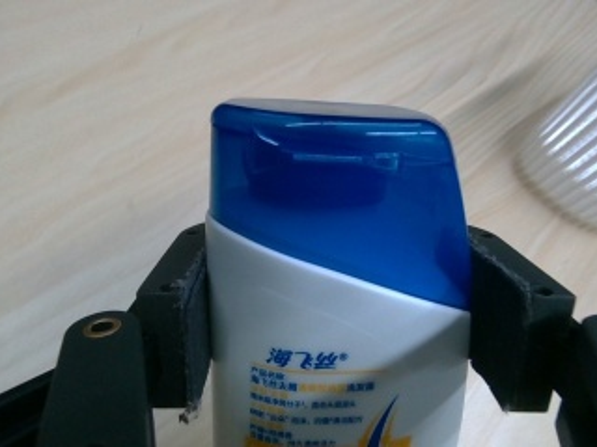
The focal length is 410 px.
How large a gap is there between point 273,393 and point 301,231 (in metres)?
0.03

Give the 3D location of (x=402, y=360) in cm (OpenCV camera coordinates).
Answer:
(1.9, 2.5, 7.5)

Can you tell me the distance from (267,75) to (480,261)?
24.1 centimetres

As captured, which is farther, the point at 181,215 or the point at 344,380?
the point at 181,215

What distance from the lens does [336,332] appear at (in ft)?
0.24

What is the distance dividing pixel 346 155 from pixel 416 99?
0.27 metres

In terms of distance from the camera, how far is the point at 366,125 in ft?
0.23

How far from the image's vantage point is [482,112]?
0.32 m

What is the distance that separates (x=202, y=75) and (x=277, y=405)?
9.77 inches

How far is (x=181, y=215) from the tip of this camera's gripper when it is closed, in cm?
13.1

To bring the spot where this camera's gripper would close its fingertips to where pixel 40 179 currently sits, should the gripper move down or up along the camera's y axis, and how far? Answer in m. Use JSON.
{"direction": "up", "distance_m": 0.031}

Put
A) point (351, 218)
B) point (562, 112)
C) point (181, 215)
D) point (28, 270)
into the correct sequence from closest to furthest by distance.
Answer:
point (351, 218), point (28, 270), point (181, 215), point (562, 112)

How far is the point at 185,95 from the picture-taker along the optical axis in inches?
10.35

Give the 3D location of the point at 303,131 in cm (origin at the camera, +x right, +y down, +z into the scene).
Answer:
(0.1, -1.6, 6.9)

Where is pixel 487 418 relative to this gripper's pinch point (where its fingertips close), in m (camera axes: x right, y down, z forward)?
(0.087, 0.092, 0.091)

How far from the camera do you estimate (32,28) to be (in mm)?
261

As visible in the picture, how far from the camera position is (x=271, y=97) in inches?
11.00

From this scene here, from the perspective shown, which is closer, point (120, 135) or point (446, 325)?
point (446, 325)

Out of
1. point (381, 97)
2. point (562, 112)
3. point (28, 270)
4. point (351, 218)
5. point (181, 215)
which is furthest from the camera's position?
point (381, 97)

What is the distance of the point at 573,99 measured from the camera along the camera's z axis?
247 millimetres

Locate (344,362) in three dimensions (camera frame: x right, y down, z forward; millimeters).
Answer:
(8, 25, 73)

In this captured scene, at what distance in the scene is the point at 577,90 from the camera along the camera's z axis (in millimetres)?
246

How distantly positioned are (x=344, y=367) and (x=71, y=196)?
7.59 inches

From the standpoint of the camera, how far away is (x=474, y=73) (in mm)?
344

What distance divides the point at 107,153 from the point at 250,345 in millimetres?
193

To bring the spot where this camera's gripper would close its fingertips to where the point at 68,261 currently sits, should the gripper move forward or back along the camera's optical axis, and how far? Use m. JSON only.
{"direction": "forward", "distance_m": 0.082}

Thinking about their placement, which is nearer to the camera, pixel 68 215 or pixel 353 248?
pixel 353 248
